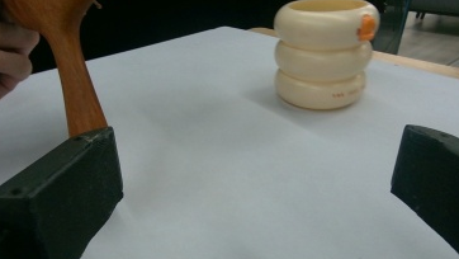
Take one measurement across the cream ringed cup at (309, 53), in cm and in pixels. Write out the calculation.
True size ~ 9.9 cm
Endpoints: (274, 53), (372, 53)
Apparent size = 372 - 274 = 98 px
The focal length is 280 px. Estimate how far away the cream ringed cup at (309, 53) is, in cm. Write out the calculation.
Distance from the camera = focal length * true size / apparent size = 280 * 9.9 / 98 = 28.3 cm
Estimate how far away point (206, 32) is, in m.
0.625
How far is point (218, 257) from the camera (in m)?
0.169
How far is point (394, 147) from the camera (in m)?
0.242
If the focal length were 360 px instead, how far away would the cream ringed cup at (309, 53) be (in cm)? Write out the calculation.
Distance from the camera = focal length * true size / apparent size = 360 * 9.9 / 98 = 36.4 cm
